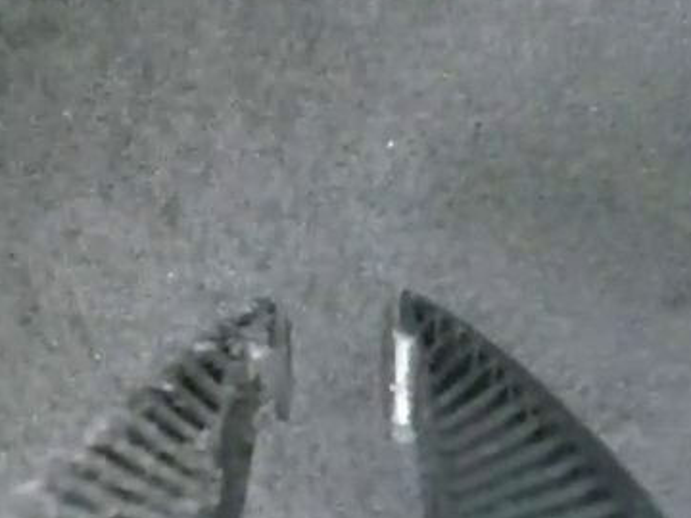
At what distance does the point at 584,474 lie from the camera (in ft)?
0.318

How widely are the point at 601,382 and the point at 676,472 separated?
2.8cm

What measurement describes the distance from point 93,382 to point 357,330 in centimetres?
5.3

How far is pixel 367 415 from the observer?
0.174m

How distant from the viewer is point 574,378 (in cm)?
16.9

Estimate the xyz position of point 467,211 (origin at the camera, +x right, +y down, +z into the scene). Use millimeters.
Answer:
(22, -8, 153)

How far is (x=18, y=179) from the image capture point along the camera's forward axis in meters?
0.153

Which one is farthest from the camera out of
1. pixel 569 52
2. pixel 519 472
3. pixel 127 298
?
pixel 127 298

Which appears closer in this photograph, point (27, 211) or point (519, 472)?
point (519, 472)

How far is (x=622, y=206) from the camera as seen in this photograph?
0.152 meters

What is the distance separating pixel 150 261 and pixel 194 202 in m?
0.015

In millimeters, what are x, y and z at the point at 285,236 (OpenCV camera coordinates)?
(-11, -4, 156)

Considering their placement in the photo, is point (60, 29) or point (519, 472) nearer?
point (519, 472)

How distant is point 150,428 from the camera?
0.340 ft

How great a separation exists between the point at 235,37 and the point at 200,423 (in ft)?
0.216

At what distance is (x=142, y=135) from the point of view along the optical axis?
0.487 feet

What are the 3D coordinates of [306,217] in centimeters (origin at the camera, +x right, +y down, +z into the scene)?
(-0.7, -0.7, 15.5)

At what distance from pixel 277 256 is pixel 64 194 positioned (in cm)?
3.9

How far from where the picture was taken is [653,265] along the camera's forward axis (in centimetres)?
15.7

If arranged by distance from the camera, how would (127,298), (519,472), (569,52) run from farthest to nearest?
1. (127,298)
2. (569,52)
3. (519,472)

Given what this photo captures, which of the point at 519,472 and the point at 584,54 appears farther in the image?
the point at 584,54

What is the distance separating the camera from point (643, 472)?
0.587ft
